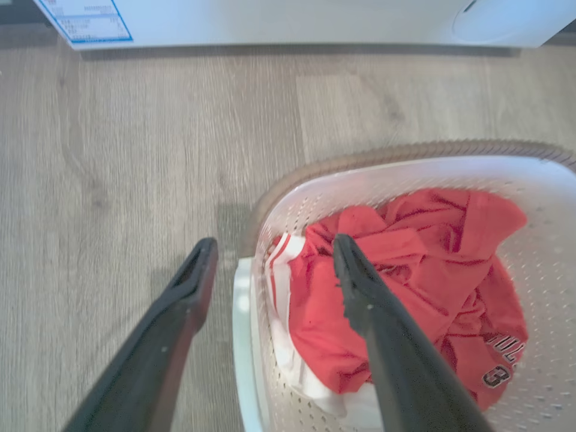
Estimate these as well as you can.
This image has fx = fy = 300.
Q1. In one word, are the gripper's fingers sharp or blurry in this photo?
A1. Blurry

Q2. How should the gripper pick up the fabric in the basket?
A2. Pinch a raised fold and lift gently.

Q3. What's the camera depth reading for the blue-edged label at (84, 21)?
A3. 27.7 cm.

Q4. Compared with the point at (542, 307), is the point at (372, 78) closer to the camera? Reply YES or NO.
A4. NO.

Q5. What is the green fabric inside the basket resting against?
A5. There is no green fabric in the basket; the bundled fabric there is mainly red, with some white.

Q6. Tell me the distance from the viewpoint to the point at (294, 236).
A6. 28.9 cm.

